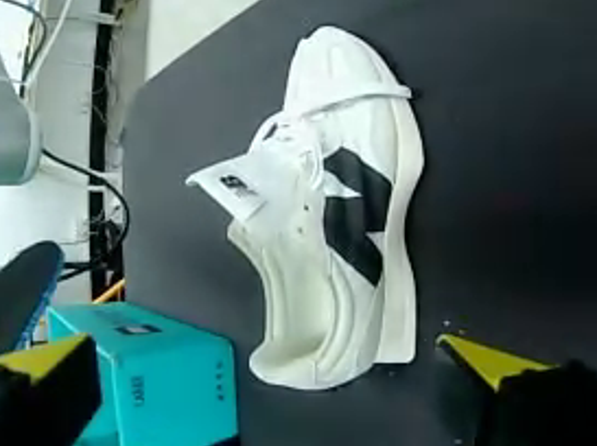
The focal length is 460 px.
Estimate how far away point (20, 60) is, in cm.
291.4
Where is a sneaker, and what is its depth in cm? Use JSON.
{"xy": [320, 191], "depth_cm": 31.9}
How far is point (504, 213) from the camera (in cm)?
28.5
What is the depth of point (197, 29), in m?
2.27
